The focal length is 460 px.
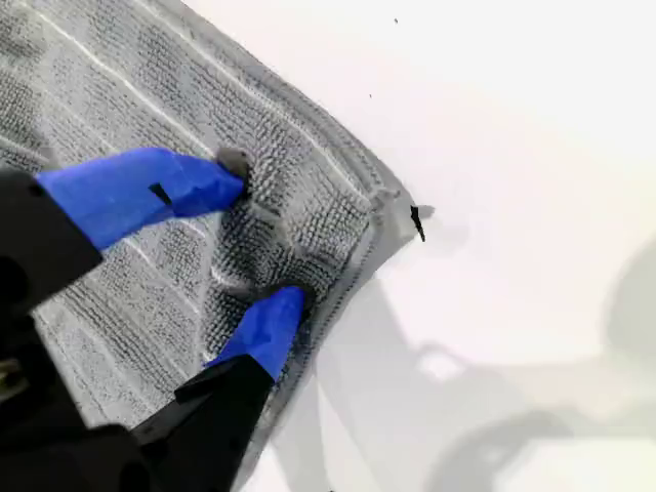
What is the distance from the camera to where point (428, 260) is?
0.362 feet
